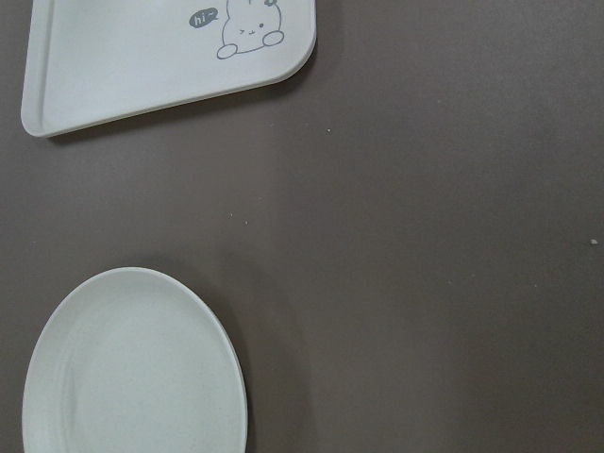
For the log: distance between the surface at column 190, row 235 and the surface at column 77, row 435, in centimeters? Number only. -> 18.1
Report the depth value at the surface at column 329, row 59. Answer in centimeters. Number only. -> 31.7
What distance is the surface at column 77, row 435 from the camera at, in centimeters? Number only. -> 34.2
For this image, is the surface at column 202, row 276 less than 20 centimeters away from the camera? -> No
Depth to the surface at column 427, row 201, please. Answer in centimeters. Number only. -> 27.3
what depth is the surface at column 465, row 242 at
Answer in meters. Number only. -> 0.260
